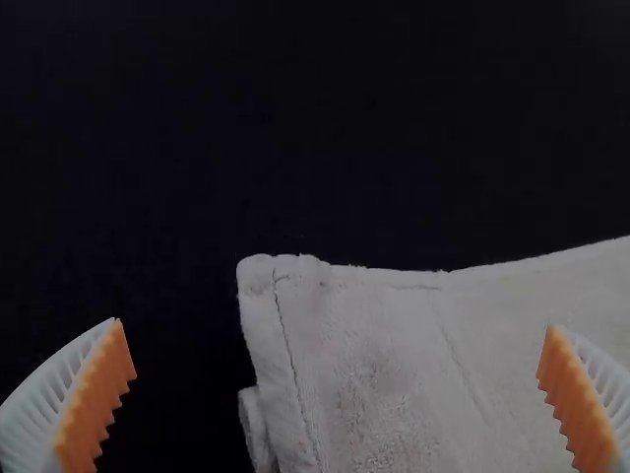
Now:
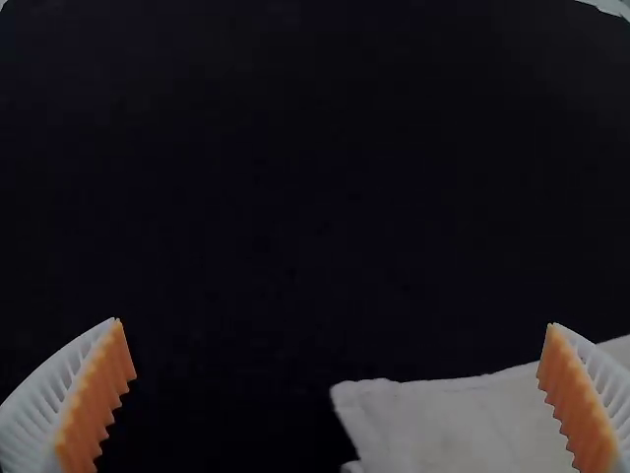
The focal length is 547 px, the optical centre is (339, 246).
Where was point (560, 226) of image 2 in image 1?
[568, 124]
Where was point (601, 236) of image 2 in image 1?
[612, 141]
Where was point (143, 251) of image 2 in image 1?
[99, 133]
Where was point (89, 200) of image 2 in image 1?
[46, 86]
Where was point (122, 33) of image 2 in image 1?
out of view
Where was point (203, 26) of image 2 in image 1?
out of view
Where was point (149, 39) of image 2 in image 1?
out of view
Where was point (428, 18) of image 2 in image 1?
out of view
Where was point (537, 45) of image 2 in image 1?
out of view
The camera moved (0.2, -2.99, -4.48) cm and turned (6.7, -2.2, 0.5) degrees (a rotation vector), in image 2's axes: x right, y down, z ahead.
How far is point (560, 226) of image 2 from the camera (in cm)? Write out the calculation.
In image 1: (568, 124)
Lens distortion: too large to triangulate
Estimated depth ~ 37.2 cm
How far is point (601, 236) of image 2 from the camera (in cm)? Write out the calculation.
In image 1: (612, 141)
Lens distortion: too large to triangulate
Estimated depth ~ 37.4 cm
